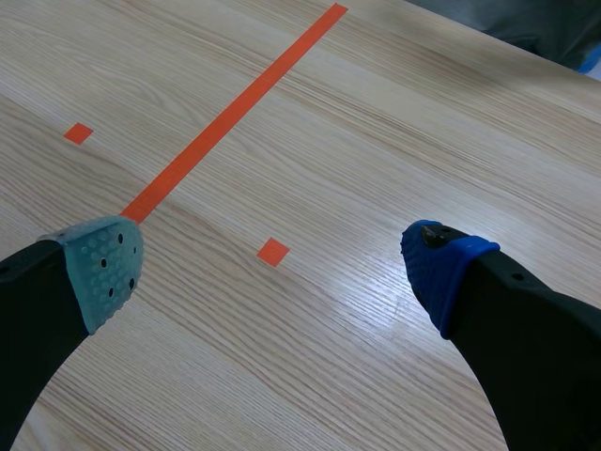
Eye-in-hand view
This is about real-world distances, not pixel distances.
(1) How much distance lies between the point at x=192, y=346 and the point at x=408, y=130, point to point?
Solution: 0.286 m.
(2) Where along the depth axis is the point at x=408, y=130, counting from the camera?
Solution: 0.377 m.
(3) Of the point at x=413, y=357 and the point at x=338, y=111, which one is farther from the camera?
Solution: The point at x=338, y=111.
(4) Does the camera see the point at x=167, y=103 at a greater distance than the point at x=192, y=346?
Solution: Yes.
(5) Which lies at the greater depth: the point at x=533, y=185 or the point at x=215, y=411?
Solution: The point at x=533, y=185.
